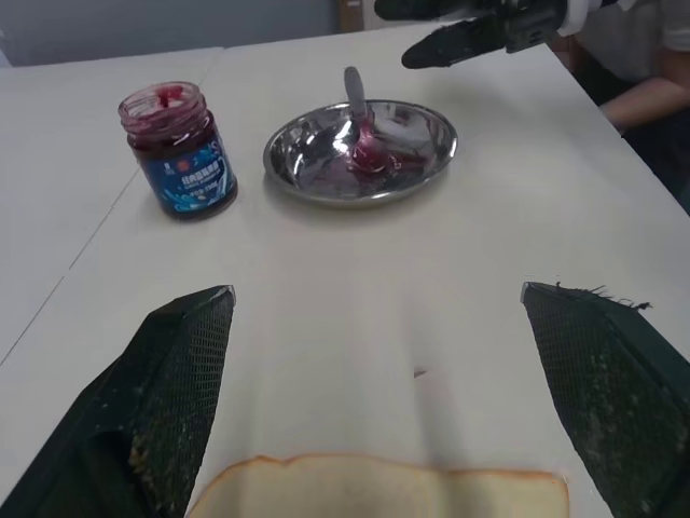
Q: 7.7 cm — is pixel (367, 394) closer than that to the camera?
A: no
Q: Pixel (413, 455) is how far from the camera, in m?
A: 0.170 m
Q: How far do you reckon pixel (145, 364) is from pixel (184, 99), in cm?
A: 25.0 cm
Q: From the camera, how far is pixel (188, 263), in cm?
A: 27.2 cm
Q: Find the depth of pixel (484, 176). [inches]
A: 11.9 in
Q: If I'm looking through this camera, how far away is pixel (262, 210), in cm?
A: 30.3 cm
